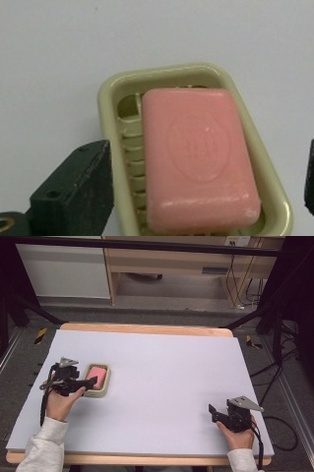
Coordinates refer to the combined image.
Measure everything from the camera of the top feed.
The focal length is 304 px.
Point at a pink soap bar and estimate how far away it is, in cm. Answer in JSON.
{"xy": [199, 160], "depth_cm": 14.3}
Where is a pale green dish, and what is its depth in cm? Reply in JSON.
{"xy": [271, 222], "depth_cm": 15.2}
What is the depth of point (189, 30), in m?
0.257
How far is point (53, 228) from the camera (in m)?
0.069
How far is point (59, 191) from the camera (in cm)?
7.1
